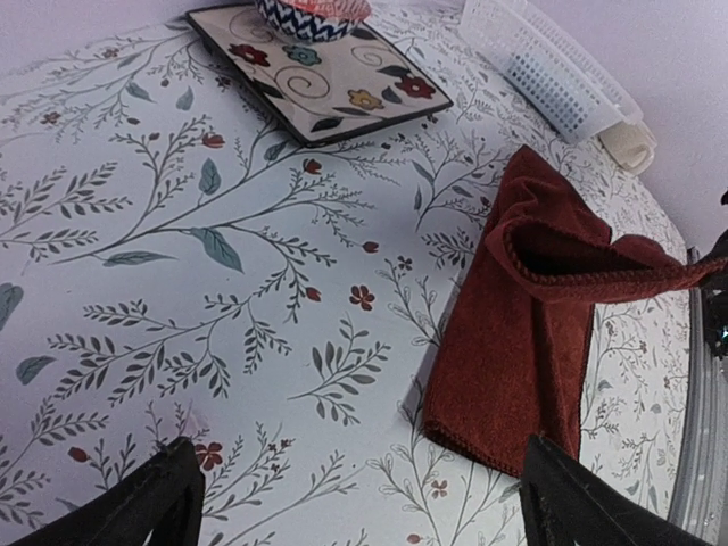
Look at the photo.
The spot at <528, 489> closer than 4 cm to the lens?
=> no
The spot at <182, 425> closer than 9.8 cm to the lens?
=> no
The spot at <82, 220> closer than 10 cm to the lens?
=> no
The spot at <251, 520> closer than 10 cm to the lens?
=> no
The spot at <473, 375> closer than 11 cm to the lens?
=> no
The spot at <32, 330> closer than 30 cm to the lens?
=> yes
